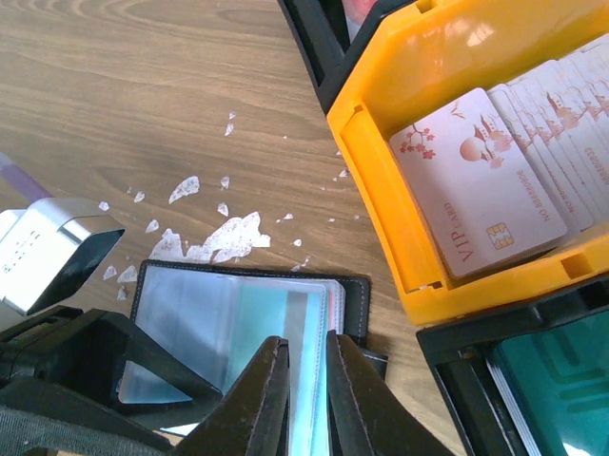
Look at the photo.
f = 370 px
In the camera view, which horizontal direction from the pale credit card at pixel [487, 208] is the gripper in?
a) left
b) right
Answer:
a
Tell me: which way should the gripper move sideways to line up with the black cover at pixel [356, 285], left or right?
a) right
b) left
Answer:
a
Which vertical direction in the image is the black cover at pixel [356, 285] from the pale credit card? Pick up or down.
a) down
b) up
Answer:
a
